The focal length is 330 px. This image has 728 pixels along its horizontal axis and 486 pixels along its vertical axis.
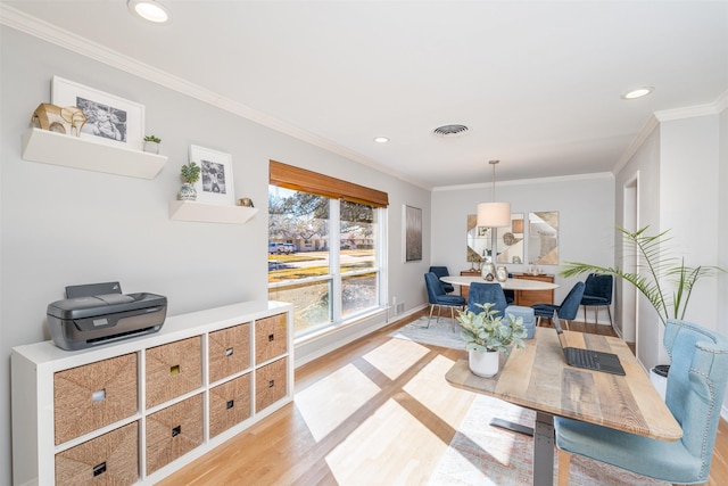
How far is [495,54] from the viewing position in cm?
194

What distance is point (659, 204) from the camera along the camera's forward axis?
2828 millimetres

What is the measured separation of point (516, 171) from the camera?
511 cm

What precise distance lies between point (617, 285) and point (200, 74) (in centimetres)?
585

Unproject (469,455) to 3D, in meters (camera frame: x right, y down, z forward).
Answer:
(0.64, 1.30, 2.02)

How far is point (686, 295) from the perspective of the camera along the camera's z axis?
270 centimetres

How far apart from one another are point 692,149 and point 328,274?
361cm

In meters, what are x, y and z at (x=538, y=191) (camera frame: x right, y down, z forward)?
(3.02, -0.88, 5.74)

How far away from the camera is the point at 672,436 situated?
43.3 inches

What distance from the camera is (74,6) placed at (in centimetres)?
158

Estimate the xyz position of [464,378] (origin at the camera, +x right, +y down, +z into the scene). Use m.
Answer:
(0.46, 0.62, 1.52)

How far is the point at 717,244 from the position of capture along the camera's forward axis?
262 cm

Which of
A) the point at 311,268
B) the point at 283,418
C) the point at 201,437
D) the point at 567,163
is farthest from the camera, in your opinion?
the point at 567,163

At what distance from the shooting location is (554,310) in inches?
172

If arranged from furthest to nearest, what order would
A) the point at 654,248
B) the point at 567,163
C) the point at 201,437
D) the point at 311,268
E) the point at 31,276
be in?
the point at 567,163 > the point at 311,268 > the point at 654,248 > the point at 201,437 > the point at 31,276

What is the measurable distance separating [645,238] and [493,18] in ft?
8.14

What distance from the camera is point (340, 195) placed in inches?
157

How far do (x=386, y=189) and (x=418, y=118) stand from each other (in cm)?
205

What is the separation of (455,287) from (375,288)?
205cm

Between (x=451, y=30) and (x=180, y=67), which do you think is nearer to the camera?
(x=451, y=30)

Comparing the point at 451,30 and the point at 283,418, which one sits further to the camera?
the point at 283,418

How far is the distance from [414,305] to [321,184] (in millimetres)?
3217
